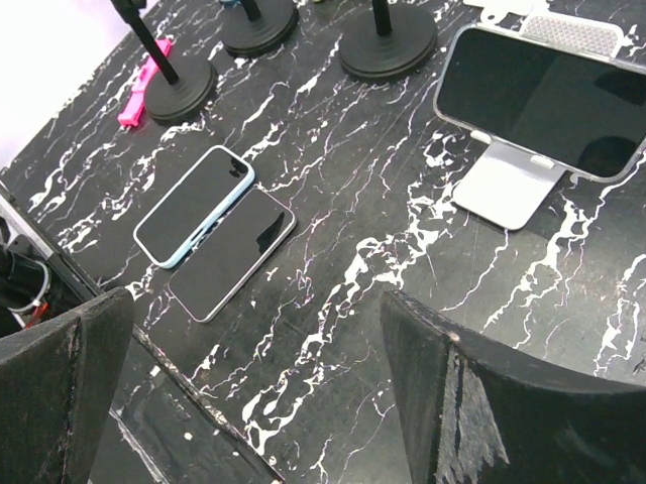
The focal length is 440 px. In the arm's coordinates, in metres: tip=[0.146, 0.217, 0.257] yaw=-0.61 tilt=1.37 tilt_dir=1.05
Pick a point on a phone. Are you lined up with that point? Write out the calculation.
Phone: pixel (555, 99)
Where the gripper would land if lowered vertically: (378, 397)
Error right in the image ≈ 0.163 m
Error up in the image ≈ 0.181 m
Image right, in the arm's axes = (cos(yaw), sin(yaw)) = (cos(-0.61), sin(-0.61)) = (0.820, -0.573)
Image up, in the arm's axes = (-sin(yaw), cos(yaw)) = (0.573, 0.820)
Move = error right · image right + error up · image up = 0.163 · (0.820, -0.573) + 0.181 · (0.573, 0.820) = (0.237, 0.055) m
New position = tip + move = (0.146, 0.217) + (0.237, 0.055) = (0.383, 0.272) m
Length of the move = √(0.237² + 0.055²) = 0.243 m
Lined up (within 0.02 m)? 0.243 ≥ 0.02, so no
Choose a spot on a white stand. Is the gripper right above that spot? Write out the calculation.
White stand: pixel (510, 187)
Where the gripper would land if lowered vertically: (378, 397)
Error right in the image ≈ 0.136 m
Error up in the image ≈ 0.167 m
Image right, in the arm's axes = (cos(yaw), sin(yaw)) = (cos(-0.61), sin(-0.61)) = (0.820, -0.573)
Image up, in the arm's axes = (-sin(yaw), cos(yaw)) = (0.573, 0.820)
Move = error right · image right + error up · image up = 0.136 · (0.820, -0.573) + 0.167 · (0.573, 0.820) = (0.207, 0.059) m
New position = tip + move = (0.146, 0.217) + (0.207, 0.059) = (0.353, 0.276) m
Length of the move = √(0.207² + 0.059²) = 0.215 m
Lined up (within 0.02 m)? 0.215 ≥ 0.02, so no
